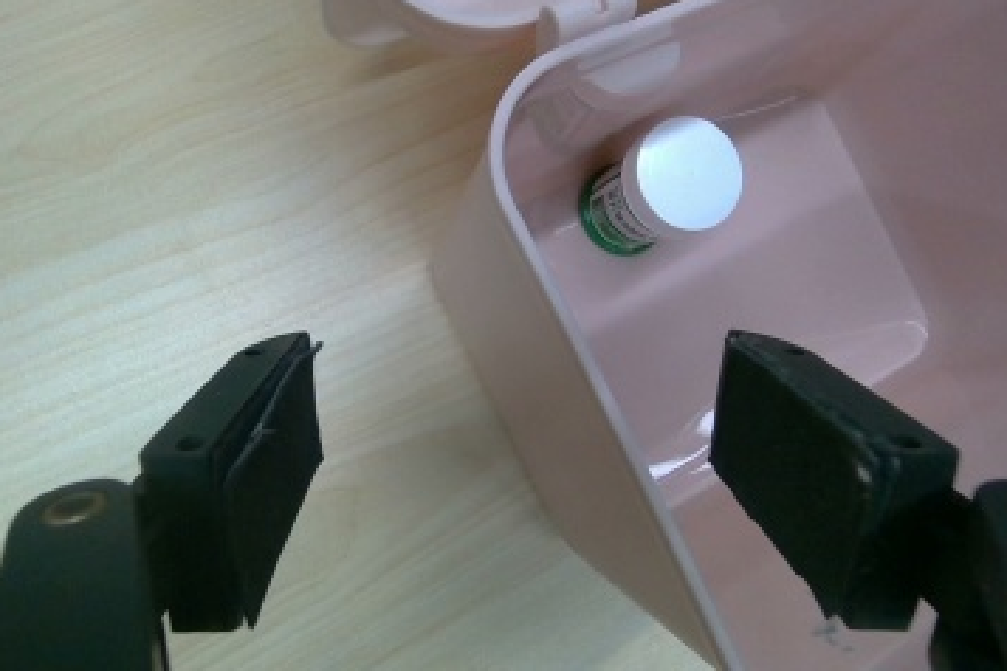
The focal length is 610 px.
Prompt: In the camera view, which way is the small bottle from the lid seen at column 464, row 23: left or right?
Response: right

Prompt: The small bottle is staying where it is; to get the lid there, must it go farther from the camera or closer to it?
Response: farther

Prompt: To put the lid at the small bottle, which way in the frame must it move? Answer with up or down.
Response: down

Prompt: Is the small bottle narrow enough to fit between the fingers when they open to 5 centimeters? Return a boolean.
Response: True

